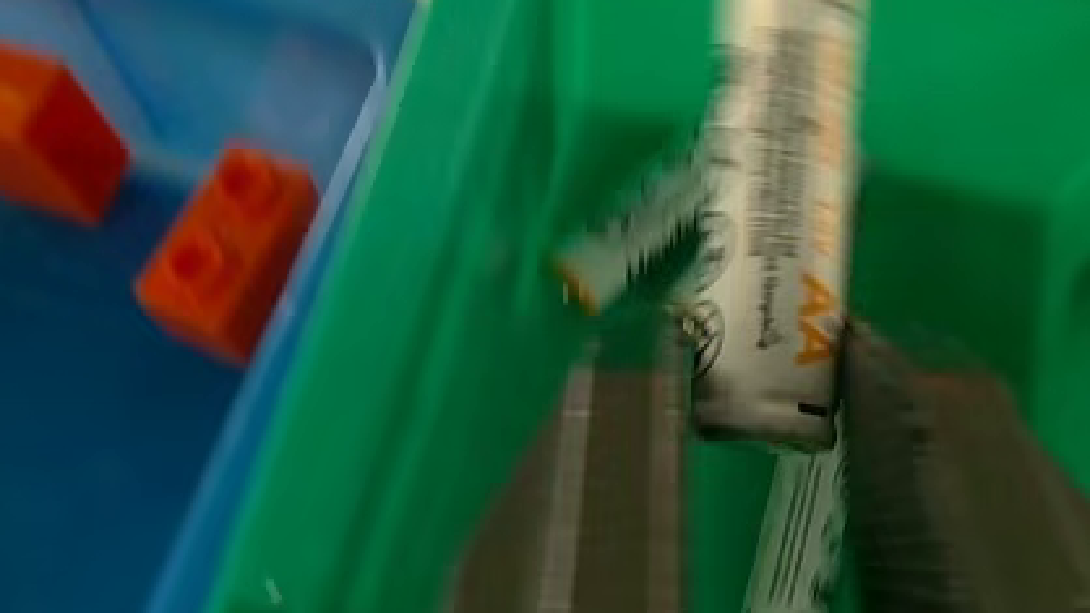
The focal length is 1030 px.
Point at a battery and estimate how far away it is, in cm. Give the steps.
Location: (780, 155)
Edge pixels: (708, 192), (851, 205)
Size in the image = sqrt((851 - 708)^2 + (205 - 192)^2) = 144 px
Physical size ≈ 1.5 cm
Distance from the camera = focal length * physical size / size in the image = 1030 * 1.5 / 144 = 10.7 cm
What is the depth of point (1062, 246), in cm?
20.3
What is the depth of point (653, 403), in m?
0.075
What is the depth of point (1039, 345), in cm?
20.1
